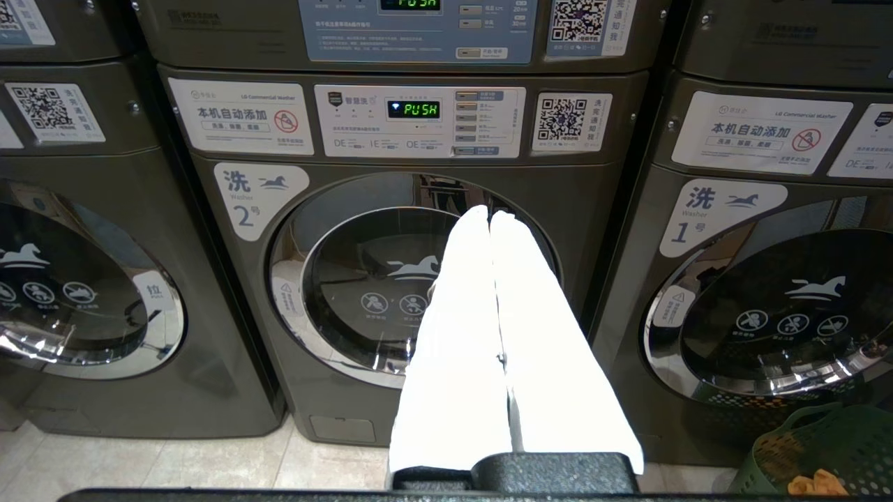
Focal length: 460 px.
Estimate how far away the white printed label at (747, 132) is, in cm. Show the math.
Physical size ≈ 19.4 cm
Endpoints: (681, 128), (833, 139)
Size in pixels = √((833 - 681)² + (139 - 128)²) = 152 px
Distance = focal length × physical size / size in pixels = 460 × 19.4 / 152 = 58.7 cm
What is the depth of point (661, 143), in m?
0.666
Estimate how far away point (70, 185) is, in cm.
72.4
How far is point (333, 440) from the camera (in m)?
1.218
